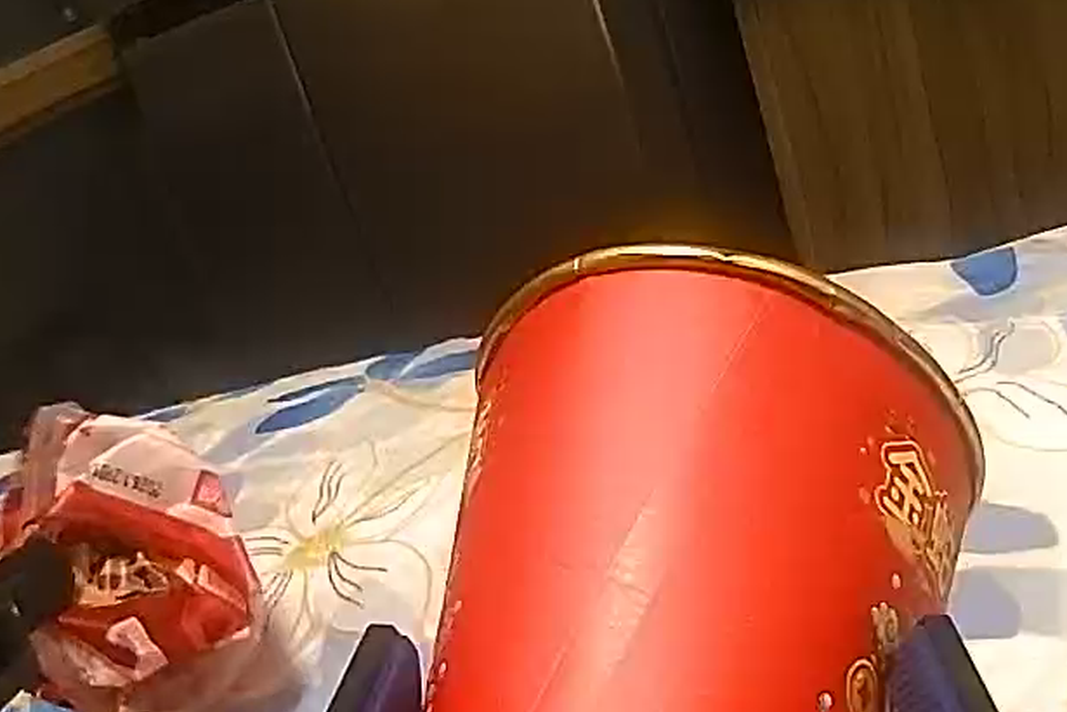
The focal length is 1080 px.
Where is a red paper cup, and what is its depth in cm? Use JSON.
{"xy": [726, 480], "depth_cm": 11.1}
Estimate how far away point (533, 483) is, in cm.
11.7
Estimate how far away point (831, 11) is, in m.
0.796
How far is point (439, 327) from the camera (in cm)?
104.3
